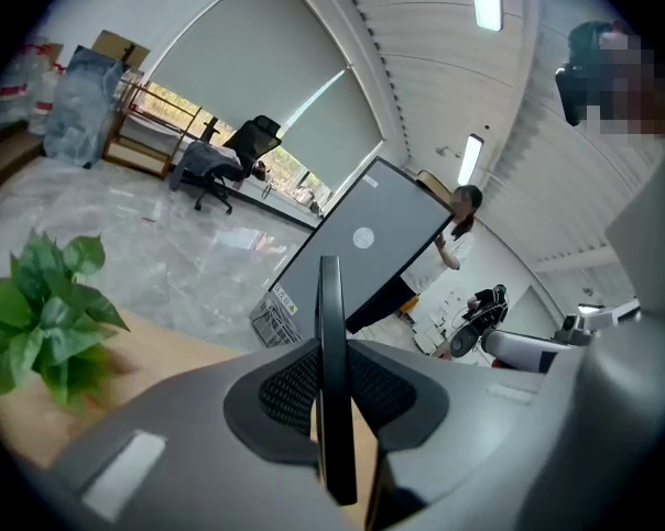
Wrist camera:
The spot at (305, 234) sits 289.8 cm from the camera.
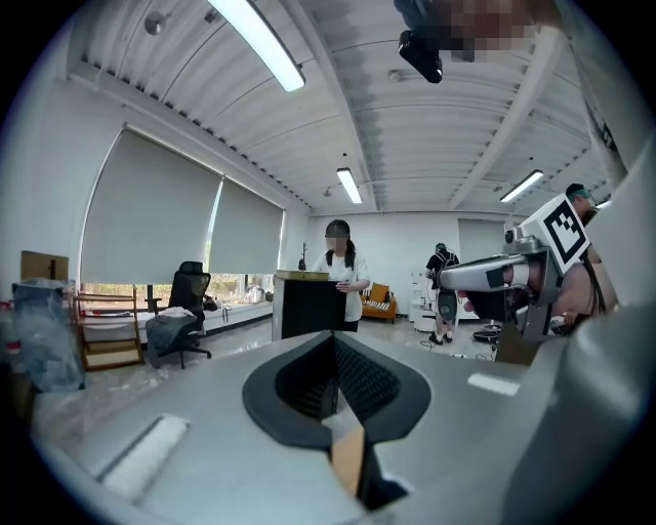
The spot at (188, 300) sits 141.6 cm from the camera.
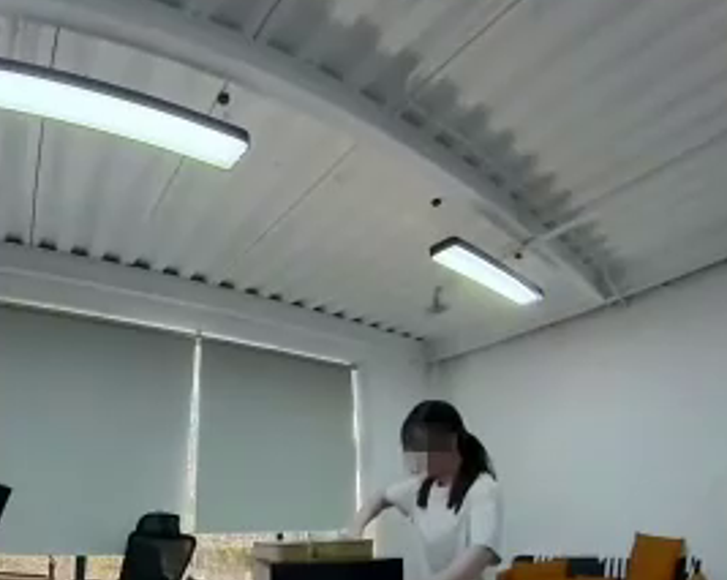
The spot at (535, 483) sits 358.4 cm from the camera.
